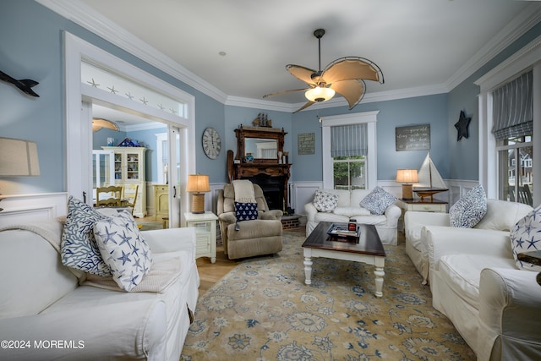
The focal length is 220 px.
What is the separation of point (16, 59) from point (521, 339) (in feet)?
12.0

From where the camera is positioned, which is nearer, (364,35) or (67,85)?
(67,85)

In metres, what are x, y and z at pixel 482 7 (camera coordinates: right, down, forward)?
(2.08, -1.70, 2.15)

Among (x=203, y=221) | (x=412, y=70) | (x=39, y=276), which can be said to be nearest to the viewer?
(x=39, y=276)

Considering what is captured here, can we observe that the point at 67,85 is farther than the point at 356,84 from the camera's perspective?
No

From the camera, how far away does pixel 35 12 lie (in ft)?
5.88

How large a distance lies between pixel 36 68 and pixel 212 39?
1668mm

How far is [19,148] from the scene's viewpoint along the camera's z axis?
142cm

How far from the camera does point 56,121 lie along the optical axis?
1.93m

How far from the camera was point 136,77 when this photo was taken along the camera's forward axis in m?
2.66

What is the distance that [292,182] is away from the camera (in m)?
5.14

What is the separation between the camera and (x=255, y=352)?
1418 mm

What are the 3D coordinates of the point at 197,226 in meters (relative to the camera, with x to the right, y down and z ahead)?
(-1.00, 0.63, 3.00)

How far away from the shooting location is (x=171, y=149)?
3.49 m

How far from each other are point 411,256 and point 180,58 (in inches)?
159

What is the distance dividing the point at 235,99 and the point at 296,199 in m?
2.58

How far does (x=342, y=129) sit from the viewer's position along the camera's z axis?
4730mm

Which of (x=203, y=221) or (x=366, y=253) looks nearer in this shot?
(x=366, y=253)

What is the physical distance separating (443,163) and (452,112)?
3.00 ft

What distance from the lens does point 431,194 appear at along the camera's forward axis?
3.57 metres

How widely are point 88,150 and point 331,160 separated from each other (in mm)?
4156

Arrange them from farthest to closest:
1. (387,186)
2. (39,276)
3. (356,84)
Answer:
(387,186) > (356,84) > (39,276)

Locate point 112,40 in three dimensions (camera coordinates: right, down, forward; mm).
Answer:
(-1722, -1533, 2398)
